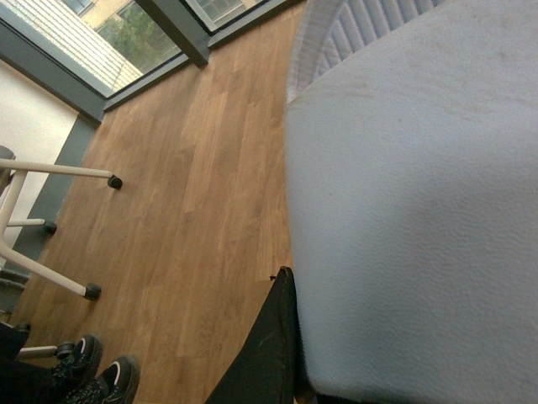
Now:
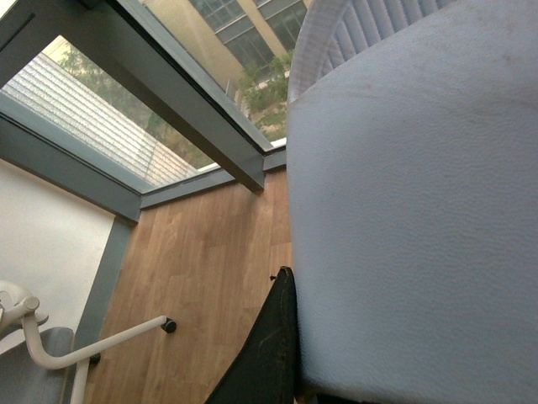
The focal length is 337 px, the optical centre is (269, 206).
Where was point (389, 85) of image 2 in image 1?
moved
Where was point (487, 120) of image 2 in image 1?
moved
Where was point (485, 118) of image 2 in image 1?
moved
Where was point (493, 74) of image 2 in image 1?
moved
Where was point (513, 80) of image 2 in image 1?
moved
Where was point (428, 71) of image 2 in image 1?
moved
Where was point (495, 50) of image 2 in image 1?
moved
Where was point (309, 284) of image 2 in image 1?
on the gripper
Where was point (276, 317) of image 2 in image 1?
on the gripper
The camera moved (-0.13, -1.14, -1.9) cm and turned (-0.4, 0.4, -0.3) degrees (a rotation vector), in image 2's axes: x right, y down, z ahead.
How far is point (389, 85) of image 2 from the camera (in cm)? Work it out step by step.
Same point in image 1: it moved, so can't triangulate
Depth ≈ 6.9 cm
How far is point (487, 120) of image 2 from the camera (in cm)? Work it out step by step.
Same point in image 1: it moved, so can't triangulate
Depth ≈ 6.4 cm
